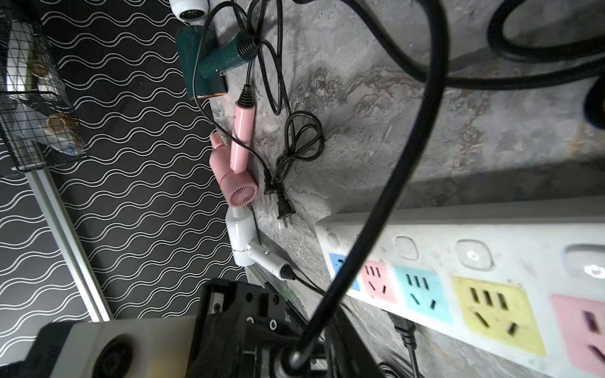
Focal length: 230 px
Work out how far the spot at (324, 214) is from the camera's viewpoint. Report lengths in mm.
297 millimetres.
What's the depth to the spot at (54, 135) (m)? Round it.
0.43 metres.
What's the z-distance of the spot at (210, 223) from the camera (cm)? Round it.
69 centimetres.
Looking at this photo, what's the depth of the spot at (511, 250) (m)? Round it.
0.12 metres.
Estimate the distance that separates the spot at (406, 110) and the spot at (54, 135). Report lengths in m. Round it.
0.64 metres.
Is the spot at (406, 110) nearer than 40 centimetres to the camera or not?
Yes.
